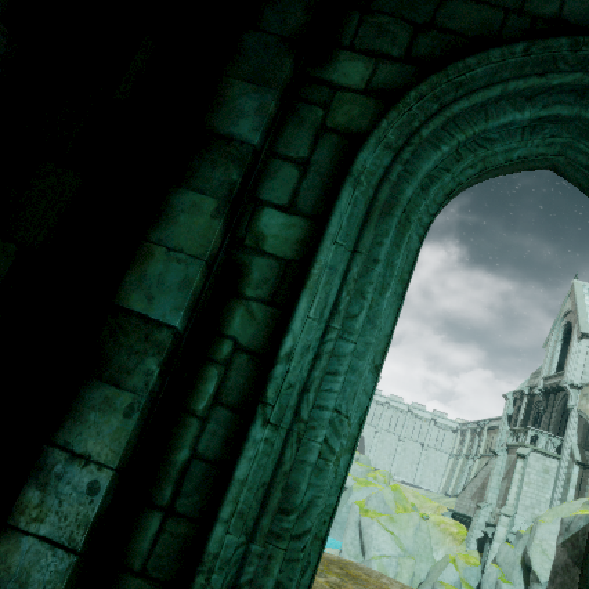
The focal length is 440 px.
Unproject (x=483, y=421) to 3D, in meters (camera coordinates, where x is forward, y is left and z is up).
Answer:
(60.19, -25.69, -17.40)

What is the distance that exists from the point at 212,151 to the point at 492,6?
1924mm

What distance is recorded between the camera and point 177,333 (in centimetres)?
206

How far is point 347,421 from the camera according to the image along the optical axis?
2264mm

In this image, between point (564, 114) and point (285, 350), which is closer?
point (285, 350)

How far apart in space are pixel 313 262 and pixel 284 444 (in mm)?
910

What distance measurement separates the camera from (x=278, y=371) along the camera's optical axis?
206 centimetres

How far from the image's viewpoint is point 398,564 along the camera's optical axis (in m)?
29.9

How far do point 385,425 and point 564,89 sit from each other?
69.7 meters

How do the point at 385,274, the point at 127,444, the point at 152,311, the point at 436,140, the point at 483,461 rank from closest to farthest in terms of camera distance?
the point at 127,444 → the point at 152,311 → the point at 385,274 → the point at 436,140 → the point at 483,461

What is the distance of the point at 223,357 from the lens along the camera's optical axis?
2.12 m

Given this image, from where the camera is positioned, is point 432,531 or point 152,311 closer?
point 152,311

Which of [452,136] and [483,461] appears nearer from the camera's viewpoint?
[452,136]

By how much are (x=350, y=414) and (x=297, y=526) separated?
24.4 inches

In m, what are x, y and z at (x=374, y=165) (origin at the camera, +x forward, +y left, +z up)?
(2.50, -0.42, 0.69)

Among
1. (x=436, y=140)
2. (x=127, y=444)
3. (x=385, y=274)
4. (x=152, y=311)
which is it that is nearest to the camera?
(x=127, y=444)

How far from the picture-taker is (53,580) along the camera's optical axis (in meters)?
1.66

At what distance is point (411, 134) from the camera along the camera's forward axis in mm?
2616

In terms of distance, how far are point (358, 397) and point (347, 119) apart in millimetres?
1536

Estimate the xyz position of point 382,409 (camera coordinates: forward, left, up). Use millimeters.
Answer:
(68675, -13703, -18241)

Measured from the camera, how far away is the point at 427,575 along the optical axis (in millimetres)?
29700

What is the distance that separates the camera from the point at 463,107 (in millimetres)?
2671

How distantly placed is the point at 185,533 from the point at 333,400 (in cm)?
93
